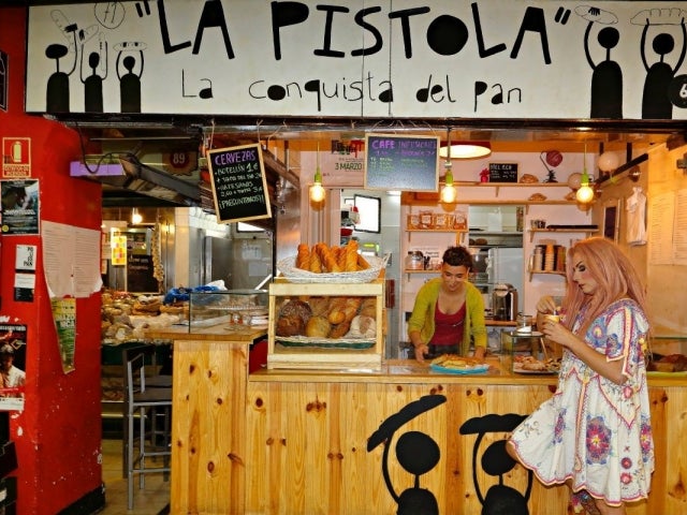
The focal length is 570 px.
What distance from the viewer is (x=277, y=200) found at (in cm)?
632

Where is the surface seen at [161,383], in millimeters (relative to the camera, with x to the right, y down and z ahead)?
(-1644, 1139, 5172)

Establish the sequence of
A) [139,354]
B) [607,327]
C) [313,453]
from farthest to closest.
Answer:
[139,354]
[313,453]
[607,327]

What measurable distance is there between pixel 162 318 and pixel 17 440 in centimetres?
292

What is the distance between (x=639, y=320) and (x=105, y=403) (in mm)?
5338

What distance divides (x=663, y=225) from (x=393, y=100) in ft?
8.03

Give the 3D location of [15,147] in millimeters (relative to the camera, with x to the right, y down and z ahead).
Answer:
(-2152, -722, 3756)

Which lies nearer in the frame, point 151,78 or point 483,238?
point 151,78

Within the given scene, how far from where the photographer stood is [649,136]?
12.6ft

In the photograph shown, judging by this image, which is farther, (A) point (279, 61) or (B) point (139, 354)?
(B) point (139, 354)

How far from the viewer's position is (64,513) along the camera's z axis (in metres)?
3.98

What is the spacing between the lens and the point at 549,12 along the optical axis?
3.62 meters

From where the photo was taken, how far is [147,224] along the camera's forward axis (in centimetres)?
842

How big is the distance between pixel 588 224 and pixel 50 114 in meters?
6.57

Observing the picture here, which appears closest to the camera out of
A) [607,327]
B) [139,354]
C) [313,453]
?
[607,327]

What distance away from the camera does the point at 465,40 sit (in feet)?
11.9

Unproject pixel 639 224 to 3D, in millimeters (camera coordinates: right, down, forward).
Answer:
(2736, -303, 5297)

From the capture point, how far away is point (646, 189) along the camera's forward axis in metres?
5.31

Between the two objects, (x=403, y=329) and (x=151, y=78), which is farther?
(x=403, y=329)

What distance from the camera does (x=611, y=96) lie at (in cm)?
359

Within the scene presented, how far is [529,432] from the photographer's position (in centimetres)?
310

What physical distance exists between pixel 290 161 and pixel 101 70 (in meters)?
3.74

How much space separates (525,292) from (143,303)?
506cm
